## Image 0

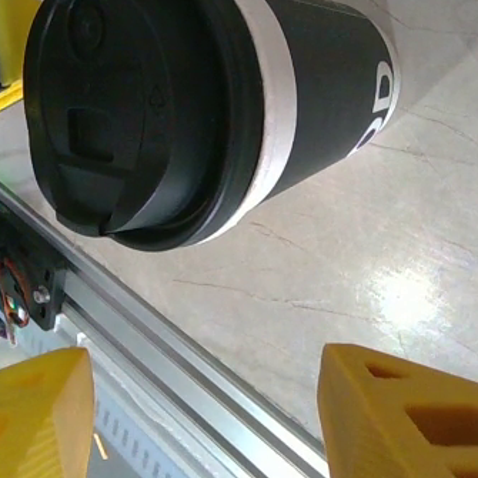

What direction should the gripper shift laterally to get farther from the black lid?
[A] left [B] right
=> B
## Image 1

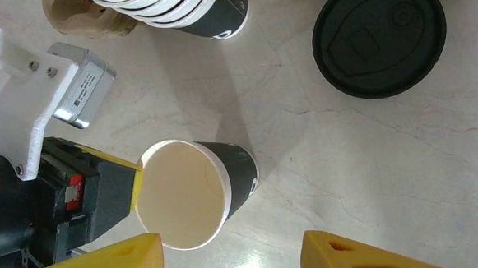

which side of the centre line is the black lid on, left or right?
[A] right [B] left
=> A
